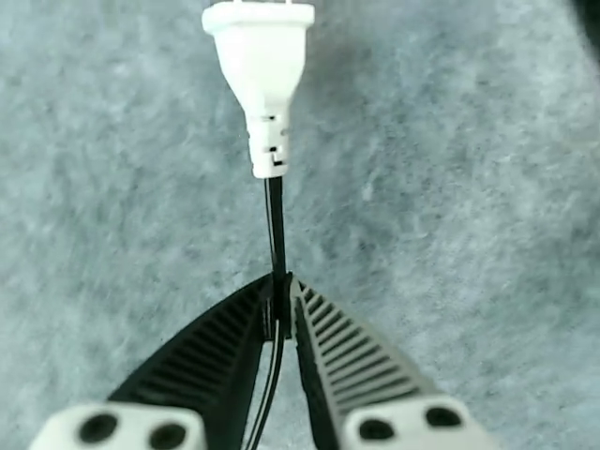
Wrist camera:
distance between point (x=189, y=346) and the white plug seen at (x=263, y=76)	64 millimeters
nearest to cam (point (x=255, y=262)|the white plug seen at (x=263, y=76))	the white plug seen at (x=263, y=76)
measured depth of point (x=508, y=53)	103 millimeters
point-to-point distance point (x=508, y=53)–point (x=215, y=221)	87 millimeters
